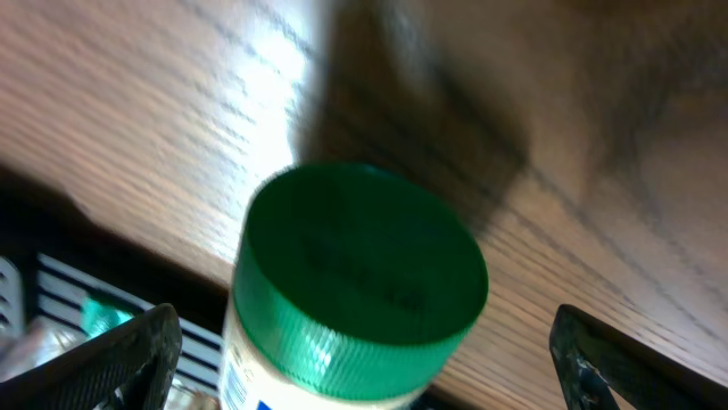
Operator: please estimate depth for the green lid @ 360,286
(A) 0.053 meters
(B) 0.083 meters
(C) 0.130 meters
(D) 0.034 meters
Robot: (B)
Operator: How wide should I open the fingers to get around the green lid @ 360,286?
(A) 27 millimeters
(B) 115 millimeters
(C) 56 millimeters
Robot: (C)
